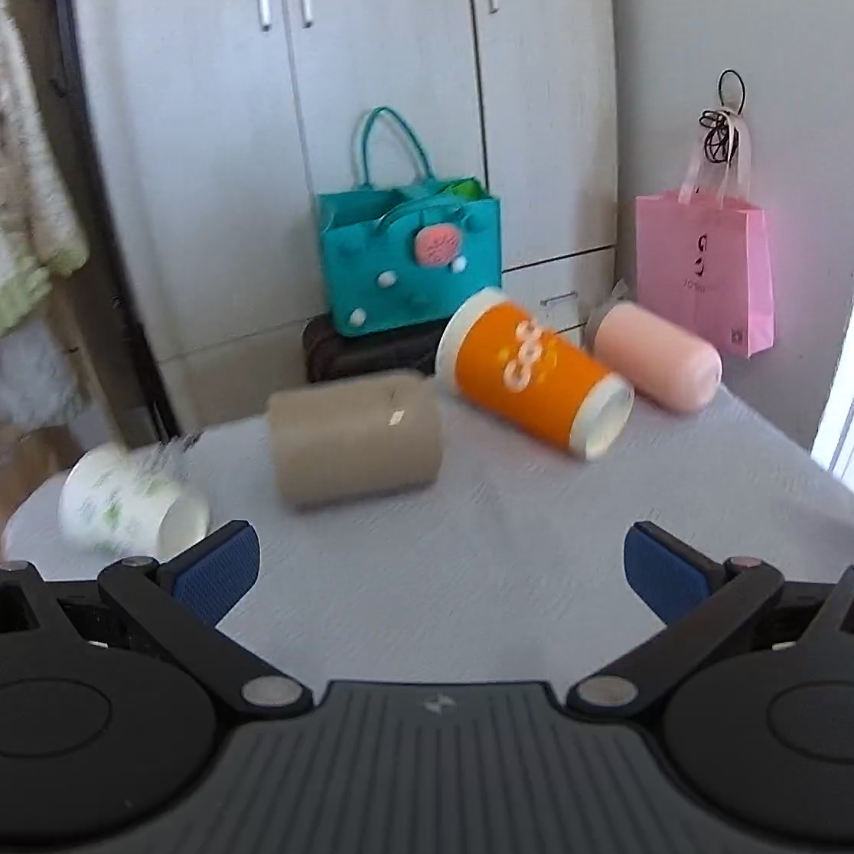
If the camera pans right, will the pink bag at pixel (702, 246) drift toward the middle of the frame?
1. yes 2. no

1.

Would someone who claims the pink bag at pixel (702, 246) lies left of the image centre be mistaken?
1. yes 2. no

1.

